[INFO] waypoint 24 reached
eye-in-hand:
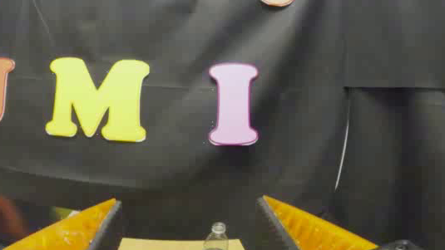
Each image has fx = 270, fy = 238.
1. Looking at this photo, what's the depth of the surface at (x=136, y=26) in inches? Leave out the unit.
31.3
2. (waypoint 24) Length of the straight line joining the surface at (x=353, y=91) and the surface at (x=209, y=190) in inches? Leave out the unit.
24.6
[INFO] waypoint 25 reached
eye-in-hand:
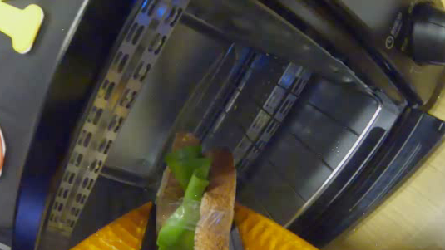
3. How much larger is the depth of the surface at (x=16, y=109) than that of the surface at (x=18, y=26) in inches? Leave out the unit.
3.3
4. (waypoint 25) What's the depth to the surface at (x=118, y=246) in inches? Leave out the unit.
3.7
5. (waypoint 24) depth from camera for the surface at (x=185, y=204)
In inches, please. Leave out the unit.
34.2
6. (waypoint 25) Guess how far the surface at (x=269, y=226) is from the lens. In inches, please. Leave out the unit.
4.6
